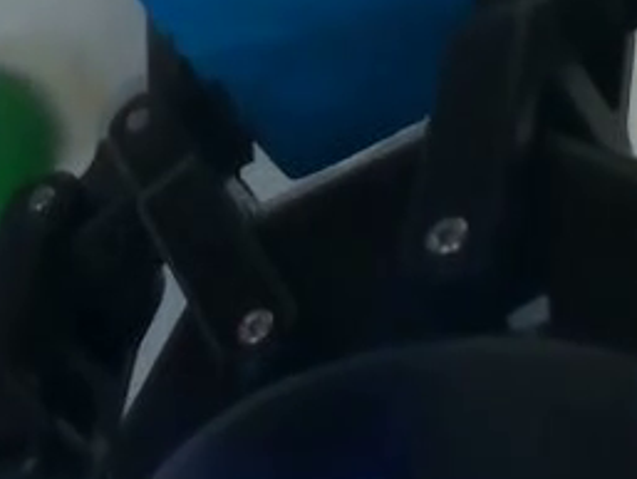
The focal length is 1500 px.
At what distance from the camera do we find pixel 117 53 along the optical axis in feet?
1.294

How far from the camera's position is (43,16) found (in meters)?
0.385

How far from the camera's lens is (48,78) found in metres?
0.398

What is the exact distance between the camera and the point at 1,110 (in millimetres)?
372

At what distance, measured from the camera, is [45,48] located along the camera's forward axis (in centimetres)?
39.2
